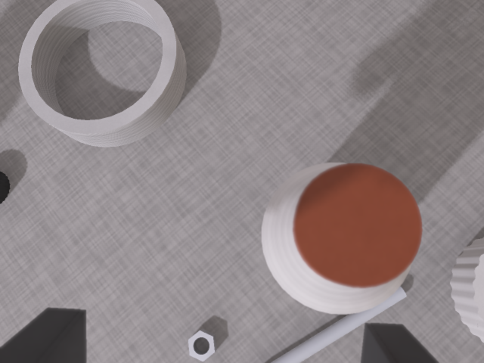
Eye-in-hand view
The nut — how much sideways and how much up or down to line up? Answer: 1.8 cm left and 5.5 cm down should do it.
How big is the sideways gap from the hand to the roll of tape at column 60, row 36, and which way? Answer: Looks like 10.4 cm left.
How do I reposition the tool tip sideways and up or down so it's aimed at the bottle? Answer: Slide 2.8 cm right and 3.1 cm up.
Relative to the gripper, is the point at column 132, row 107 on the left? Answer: Yes
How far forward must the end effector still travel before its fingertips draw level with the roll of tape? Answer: Roughly 15.5 cm ahead of the tips.
